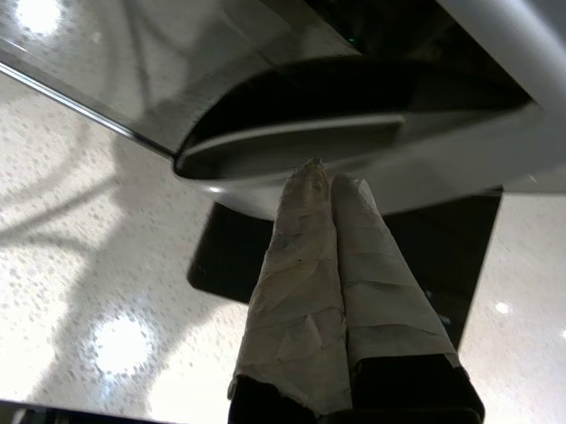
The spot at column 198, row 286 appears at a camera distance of 0.352 metres.
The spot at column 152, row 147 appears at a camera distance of 0.330 metres.
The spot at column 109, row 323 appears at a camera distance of 0.324 metres.
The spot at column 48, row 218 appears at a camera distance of 0.300 metres.
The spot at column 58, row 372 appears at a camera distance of 0.309 metres.
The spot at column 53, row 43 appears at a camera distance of 0.293 metres.
